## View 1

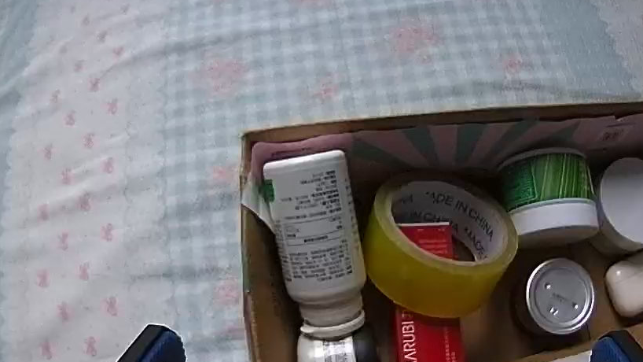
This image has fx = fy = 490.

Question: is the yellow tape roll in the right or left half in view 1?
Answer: right

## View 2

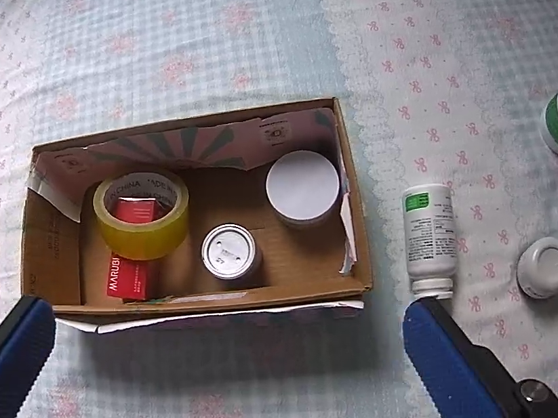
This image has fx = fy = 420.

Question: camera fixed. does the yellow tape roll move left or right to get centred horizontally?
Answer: right

